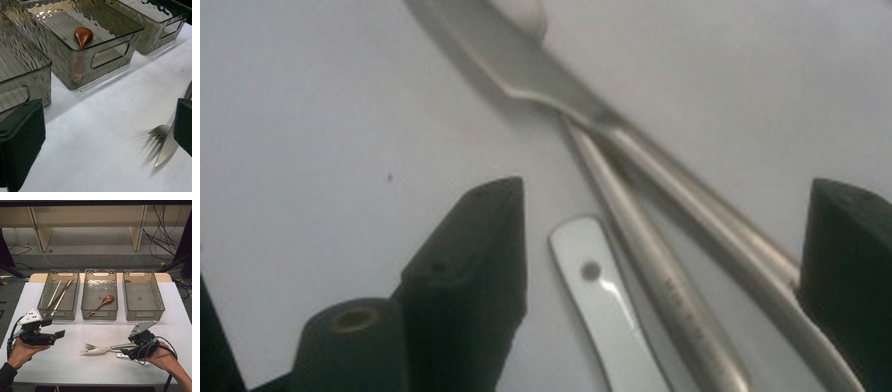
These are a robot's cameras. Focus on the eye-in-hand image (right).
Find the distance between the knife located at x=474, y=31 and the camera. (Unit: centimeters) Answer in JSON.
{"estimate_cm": 18.6}
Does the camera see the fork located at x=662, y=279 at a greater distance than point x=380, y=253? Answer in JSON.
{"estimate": false}
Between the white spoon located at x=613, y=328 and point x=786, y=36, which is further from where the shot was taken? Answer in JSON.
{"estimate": "point x=786, y=36"}
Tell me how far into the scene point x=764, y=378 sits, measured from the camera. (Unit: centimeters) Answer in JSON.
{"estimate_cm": 14.4}
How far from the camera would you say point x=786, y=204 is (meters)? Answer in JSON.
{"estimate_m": 0.159}
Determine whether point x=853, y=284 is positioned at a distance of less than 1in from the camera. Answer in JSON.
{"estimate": false}
